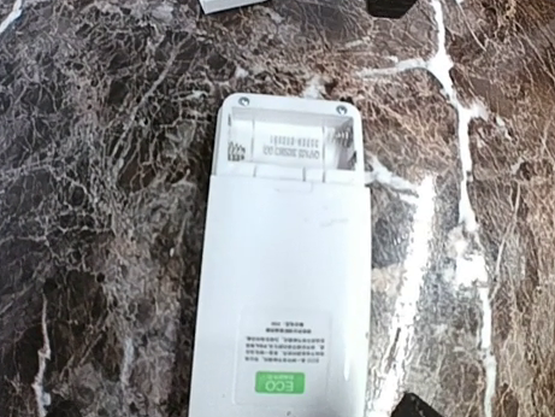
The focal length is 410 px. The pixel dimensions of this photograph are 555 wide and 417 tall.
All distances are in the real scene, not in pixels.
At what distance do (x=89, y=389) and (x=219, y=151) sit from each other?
9.6 centimetres

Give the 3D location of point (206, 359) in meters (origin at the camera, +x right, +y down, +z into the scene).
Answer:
(-0.021, 0.046, 0.118)

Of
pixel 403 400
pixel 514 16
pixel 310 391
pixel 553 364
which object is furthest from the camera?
pixel 514 16

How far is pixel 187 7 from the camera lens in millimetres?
175

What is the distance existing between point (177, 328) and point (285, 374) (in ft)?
0.136

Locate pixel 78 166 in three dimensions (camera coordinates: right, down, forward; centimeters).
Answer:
(-7.7, -1.6, 14.8)

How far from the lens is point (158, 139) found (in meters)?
0.154

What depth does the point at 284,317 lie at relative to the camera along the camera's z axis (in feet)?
0.404

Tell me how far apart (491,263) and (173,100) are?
5.72 inches

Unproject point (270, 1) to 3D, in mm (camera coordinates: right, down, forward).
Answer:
(-2, -98, 180)

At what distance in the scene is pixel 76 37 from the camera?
0.543 ft

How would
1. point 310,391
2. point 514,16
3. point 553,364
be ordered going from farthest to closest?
point 514,16
point 553,364
point 310,391

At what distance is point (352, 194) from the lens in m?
0.137

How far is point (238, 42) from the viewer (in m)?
0.171

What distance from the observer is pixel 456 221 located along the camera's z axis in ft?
0.513

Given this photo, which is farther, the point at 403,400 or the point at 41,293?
the point at 41,293

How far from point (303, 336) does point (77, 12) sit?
178mm

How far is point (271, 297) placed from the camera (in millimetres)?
125

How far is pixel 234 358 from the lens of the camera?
0.118 m

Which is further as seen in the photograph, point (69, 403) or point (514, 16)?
point (514, 16)

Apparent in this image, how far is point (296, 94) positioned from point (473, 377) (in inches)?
5.24

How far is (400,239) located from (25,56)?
18.5 cm
